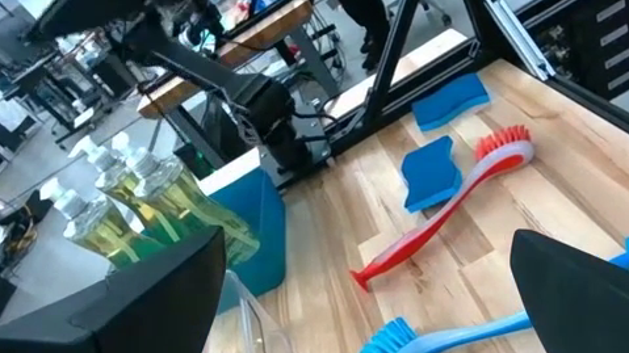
What's the camera's distance to the spot at pixel (378, 340)?
About 38.8 cm.

Pick the nearer of the spot at pixel (311, 159) and the spot at pixel (179, 189).
I'd say the spot at pixel (179, 189).

I'm trying to tell which is farther from the camera, the spot at pixel (546, 139) or the spot at pixel (569, 72).
The spot at pixel (569, 72), by depth.

In this picture, how far from the camera is the spot at pixel (21, 232)?
It's roughly 444.8 cm from the lens.

How far from the camera would you say the spot at pixel (451, 311) is?
40.3 cm, roughly.

Between the spot at pixel (378, 340) and the spot at pixel (546, 139), how far is it?
Straight line: 31.2 cm.

dist the spot at pixel (451, 311) to the spot at pixel (311, 159)?
Approximately 37.0 cm.

